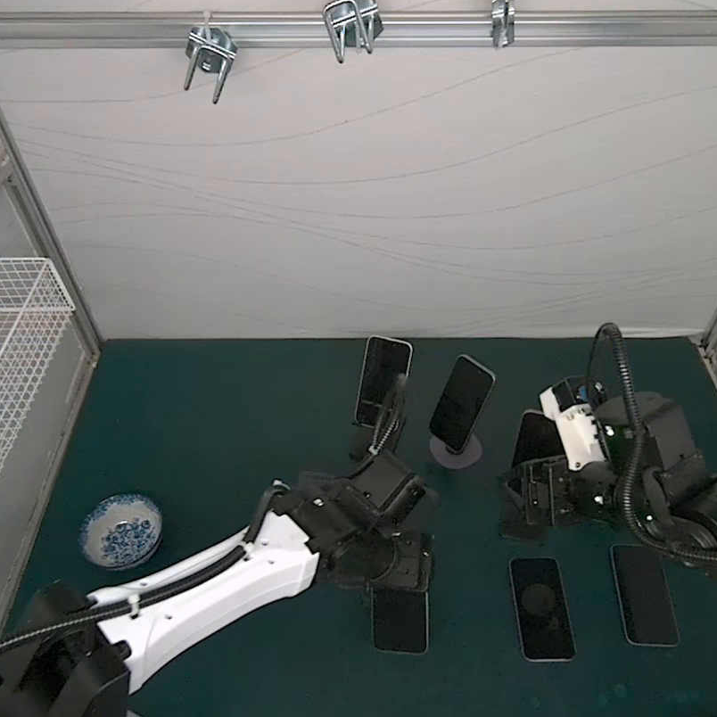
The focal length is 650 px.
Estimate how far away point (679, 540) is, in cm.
51.0
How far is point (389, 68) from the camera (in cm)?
87.1
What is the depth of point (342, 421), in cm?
106.0
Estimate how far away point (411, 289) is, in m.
1.163
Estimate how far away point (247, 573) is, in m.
0.516
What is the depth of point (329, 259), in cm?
115.7
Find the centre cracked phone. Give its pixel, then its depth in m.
(545, 624), 0.886 m
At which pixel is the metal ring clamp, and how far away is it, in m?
(503, 31), 0.800 m
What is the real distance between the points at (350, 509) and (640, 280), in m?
0.799
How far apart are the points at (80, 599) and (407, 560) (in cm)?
37.2
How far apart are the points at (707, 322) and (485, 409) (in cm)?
58.4
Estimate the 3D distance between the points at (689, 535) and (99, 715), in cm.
43.9
